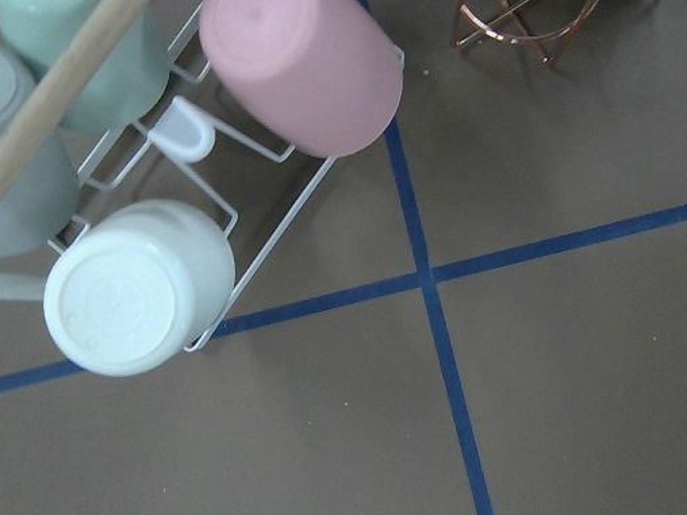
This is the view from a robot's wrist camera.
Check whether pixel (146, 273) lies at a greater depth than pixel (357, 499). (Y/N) N.
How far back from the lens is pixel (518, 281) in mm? 387 mm.
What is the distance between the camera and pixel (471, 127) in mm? 395 mm.
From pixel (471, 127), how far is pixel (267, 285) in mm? 164 mm.
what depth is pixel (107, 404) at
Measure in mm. 409 mm.
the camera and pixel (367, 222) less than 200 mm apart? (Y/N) N.
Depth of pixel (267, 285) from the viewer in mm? 403 mm.
